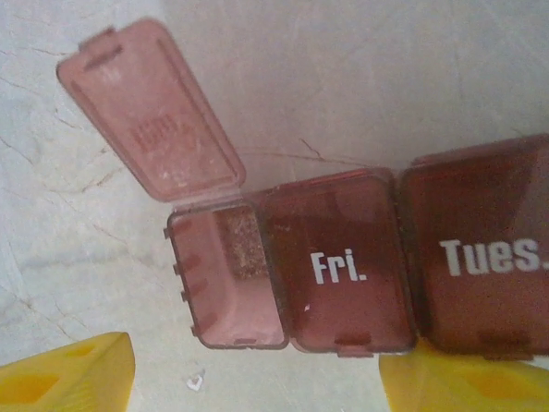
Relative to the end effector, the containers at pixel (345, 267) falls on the right.
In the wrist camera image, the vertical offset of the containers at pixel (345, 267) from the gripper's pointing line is 2.9 cm up.
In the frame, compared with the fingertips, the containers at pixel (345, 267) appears higher.
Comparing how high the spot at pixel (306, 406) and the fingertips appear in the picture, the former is lower.
